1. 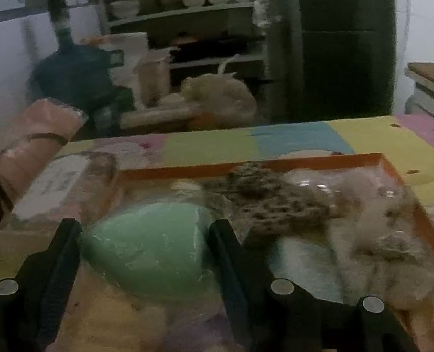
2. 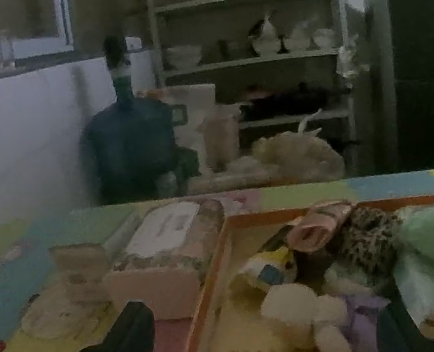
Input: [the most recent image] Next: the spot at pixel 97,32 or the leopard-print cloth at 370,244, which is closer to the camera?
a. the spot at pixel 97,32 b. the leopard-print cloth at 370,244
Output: b.
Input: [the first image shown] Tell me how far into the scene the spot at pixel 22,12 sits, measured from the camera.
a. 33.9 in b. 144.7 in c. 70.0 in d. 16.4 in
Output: a.
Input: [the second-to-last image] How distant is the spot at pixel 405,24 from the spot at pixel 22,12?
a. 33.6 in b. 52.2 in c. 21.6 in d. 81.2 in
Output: d.
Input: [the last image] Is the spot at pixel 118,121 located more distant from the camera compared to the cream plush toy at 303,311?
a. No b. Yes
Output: b.
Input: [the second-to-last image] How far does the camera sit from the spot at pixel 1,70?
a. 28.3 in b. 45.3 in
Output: a.
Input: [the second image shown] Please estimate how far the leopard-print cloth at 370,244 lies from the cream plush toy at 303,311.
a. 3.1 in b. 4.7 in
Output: a.
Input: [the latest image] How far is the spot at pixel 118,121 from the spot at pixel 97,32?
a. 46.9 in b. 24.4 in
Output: b.
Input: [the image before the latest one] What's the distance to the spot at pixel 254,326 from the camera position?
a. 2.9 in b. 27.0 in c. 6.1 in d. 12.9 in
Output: a.
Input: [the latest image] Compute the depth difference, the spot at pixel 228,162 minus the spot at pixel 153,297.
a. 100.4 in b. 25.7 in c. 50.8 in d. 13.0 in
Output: c.
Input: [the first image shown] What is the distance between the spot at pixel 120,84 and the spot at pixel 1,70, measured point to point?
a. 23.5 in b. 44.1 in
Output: a.
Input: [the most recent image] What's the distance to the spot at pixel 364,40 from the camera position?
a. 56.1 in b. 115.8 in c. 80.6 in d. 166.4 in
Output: c.
